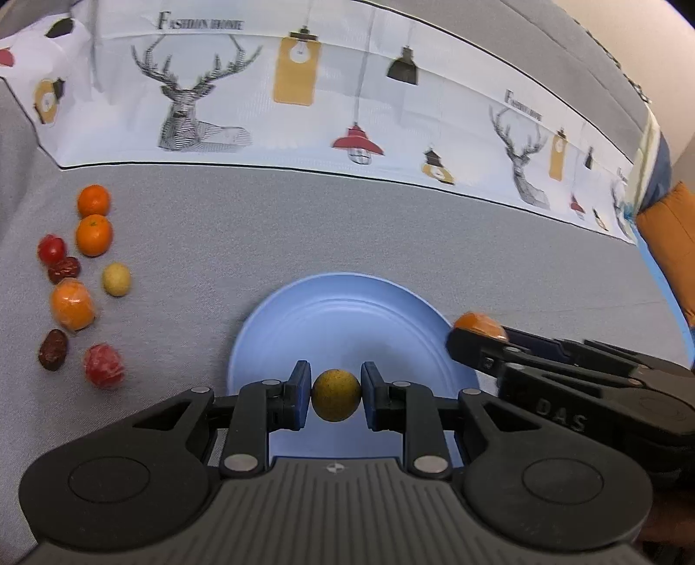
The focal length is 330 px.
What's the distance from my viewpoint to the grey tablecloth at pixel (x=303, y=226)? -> Its depth is about 32.6 cm.
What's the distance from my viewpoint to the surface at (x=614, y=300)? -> Its depth is about 48.0 cm.
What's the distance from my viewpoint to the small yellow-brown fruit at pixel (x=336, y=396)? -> Its depth is about 12.8 cm.
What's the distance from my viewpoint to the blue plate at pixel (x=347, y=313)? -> Its depth is about 27.1 cm.
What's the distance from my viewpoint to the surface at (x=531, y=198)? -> Its depth is about 56.0 cm.
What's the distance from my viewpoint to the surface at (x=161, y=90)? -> Its depth is about 33.7 cm.
